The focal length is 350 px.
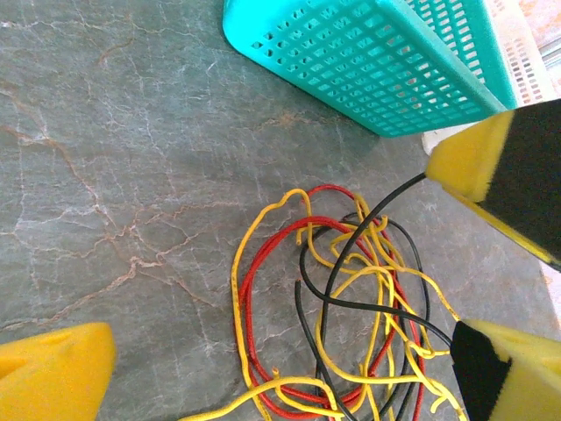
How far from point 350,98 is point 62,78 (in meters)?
0.195

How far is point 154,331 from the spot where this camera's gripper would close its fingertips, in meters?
0.082

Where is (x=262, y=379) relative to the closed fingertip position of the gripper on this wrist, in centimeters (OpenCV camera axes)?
(-0.8, 5.3, 8.5)

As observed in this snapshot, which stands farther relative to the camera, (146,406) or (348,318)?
(348,318)

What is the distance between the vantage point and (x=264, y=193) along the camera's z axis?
8.61 inches

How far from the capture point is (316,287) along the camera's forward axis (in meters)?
0.224

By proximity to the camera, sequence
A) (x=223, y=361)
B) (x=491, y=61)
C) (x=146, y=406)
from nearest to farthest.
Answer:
(x=146, y=406) < (x=223, y=361) < (x=491, y=61)

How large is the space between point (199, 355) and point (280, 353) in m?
0.049

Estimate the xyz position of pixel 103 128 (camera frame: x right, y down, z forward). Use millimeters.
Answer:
(-82, -40, 164)

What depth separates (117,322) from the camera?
0.143 metres

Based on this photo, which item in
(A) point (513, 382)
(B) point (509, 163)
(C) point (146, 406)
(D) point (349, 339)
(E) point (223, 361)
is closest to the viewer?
(A) point (513, 382)

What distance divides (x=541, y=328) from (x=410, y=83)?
0.454m

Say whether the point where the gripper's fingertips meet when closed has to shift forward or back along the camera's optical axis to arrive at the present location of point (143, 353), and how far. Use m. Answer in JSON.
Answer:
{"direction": "forward", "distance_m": 0.053}

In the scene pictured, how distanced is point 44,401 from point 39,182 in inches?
3.92

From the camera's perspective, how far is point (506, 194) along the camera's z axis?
118 millimetres

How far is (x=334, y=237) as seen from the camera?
0.250 m

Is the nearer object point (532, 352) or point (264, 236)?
point (532, 352)

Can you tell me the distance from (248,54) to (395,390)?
0.253m

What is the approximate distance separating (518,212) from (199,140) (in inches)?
6.15

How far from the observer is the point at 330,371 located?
0.210m

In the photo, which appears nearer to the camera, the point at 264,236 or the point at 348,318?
the point at 264,236

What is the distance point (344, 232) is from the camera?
244 mm

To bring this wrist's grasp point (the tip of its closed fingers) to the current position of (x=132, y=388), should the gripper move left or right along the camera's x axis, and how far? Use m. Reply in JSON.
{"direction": "left", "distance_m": 0.060}

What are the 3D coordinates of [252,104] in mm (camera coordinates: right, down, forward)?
(-17, -73, 235)

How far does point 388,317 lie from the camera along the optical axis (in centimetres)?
25.3

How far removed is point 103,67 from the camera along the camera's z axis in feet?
0.567

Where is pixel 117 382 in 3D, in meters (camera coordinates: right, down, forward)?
(-0.064, 0.069, 0.137)
